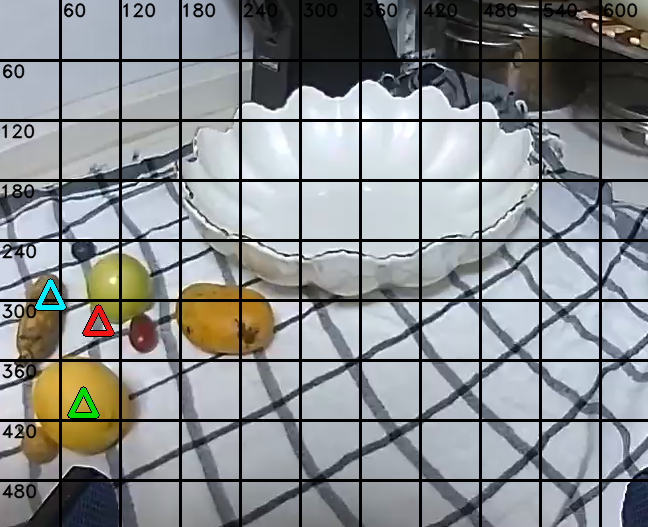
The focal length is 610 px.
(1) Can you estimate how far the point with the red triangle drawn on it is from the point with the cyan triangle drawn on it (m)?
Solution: 0.043 m
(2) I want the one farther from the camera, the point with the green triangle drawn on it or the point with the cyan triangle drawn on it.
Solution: the point with the cyan triangle drawn on it
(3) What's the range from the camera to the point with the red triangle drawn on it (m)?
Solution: 0.438 m
